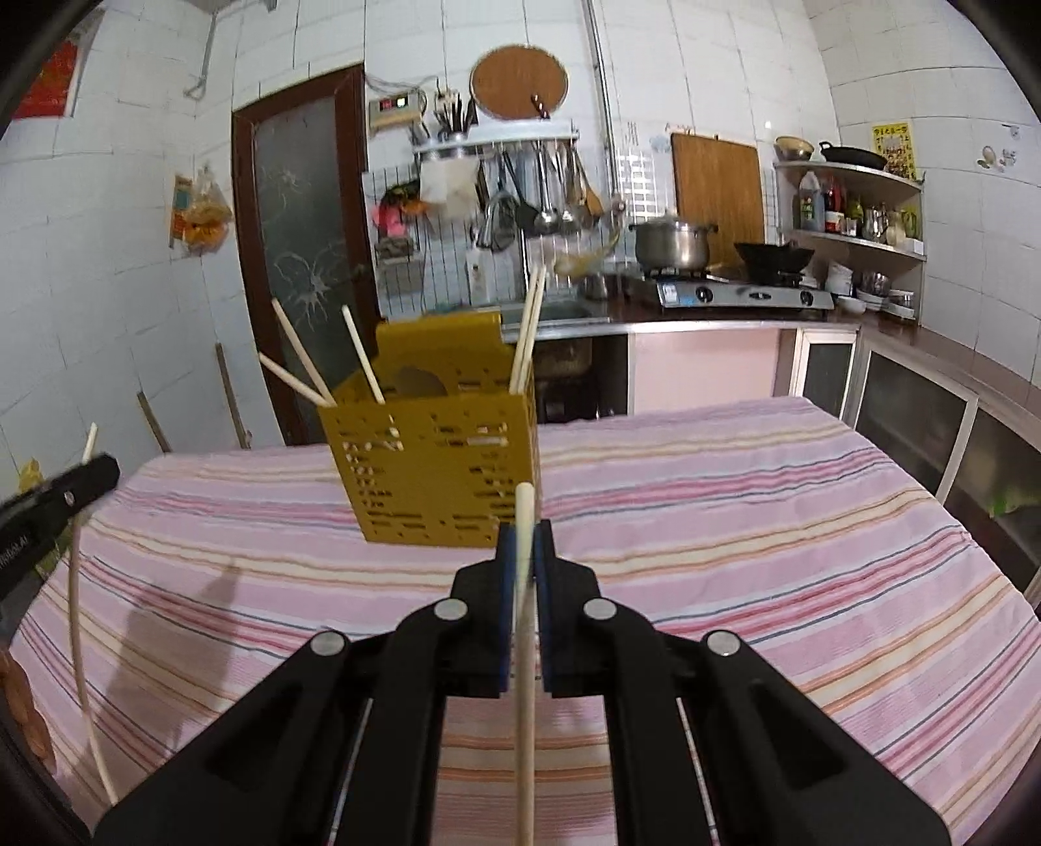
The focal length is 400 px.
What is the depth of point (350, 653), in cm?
6.1
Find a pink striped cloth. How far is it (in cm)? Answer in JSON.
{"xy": [760, 521], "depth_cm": 28.1}
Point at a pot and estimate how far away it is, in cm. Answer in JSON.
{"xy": [667, 242], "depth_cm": 105.7}
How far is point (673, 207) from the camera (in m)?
1.349
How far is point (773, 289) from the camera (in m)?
1.029
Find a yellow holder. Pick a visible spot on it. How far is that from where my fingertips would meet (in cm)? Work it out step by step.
Where the fingertips would meet: pixel (525, 537), depth ≈ 12.9 cm
Yellow holder: pixel (431, 465), depth ≈ 27.4 cm
Forward = object depth − fingertip depth = 27.4 − 12.9 = 14.5 cm
Right of the fingertips ≈ -6.4 cm
Down from the fingertips ≈ -1.0 cm
Straight-line distance = √(forward² + right² + down²) = √(14.5² + (-6.4)² + (-1.0)²) = 15.9 cm
